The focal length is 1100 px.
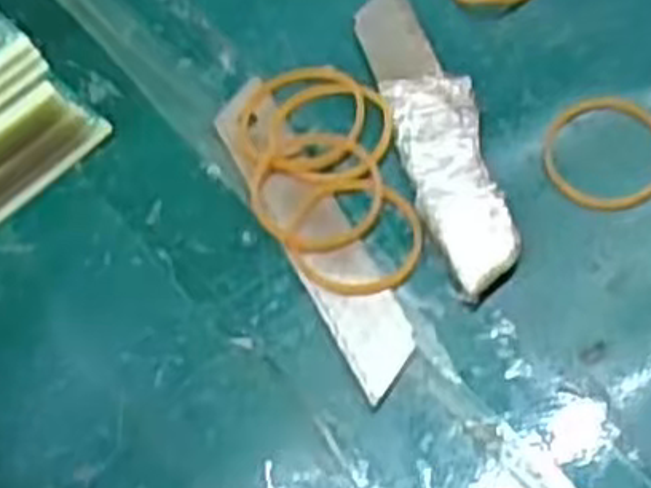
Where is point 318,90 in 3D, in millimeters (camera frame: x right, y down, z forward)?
(-2, -42, 299)

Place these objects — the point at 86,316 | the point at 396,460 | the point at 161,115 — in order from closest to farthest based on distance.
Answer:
the point at 396,460 → the point at 86,316 → the point at 161,115

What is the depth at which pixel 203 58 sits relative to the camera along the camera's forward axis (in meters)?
0.310

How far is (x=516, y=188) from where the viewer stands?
0.272 m

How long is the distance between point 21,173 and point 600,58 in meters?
0.155

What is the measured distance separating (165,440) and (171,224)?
0.192 ft

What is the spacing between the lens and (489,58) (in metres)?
0.295

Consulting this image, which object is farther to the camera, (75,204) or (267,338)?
(75,204)

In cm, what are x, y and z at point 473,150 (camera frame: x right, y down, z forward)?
(3.7, -2.3, 27.3)

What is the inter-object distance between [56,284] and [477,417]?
109 millimetres

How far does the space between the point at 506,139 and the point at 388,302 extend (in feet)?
0.179

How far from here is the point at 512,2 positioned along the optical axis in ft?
0.996

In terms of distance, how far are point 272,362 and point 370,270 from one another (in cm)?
3.3

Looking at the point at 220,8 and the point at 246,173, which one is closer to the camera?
the point at 246,173

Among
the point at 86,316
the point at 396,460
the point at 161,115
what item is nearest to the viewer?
the point at 396,460

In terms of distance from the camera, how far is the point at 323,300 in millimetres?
262

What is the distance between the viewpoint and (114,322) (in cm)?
26.9

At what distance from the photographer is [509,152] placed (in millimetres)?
277

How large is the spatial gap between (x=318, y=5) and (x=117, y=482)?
0.144 metres

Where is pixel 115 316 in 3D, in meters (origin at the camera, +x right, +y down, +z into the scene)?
(-0.050, 0.017, 0.269)

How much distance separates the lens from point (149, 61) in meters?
0.312

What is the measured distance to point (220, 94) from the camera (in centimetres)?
30.2

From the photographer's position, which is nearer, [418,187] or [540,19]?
[418,187]
